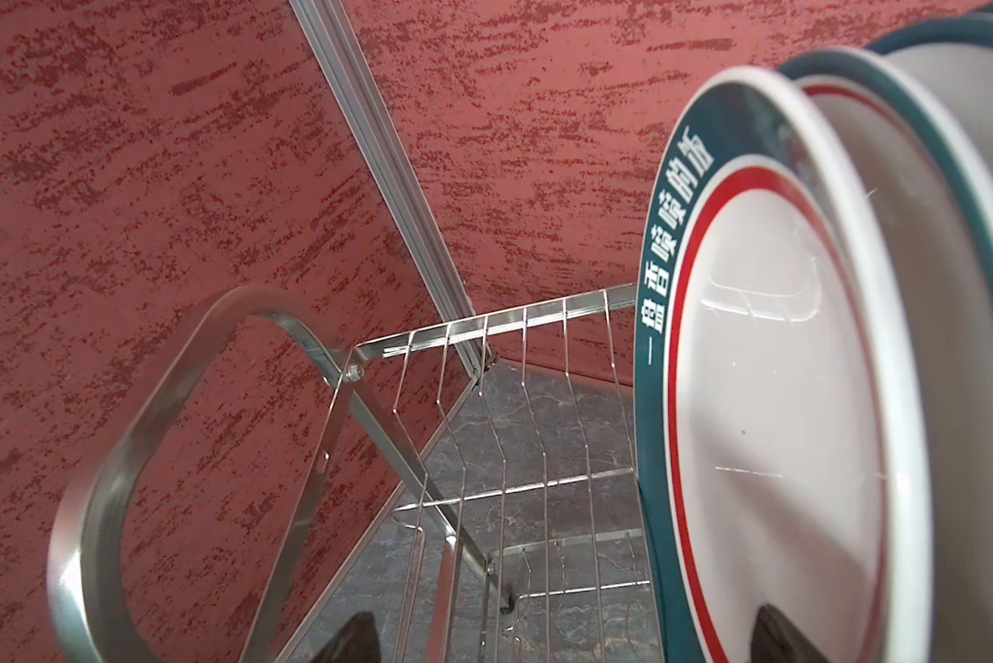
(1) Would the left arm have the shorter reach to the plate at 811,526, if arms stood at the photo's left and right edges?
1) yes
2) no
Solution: 2) no
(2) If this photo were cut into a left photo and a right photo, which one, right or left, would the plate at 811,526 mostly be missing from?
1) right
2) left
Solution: 2) left
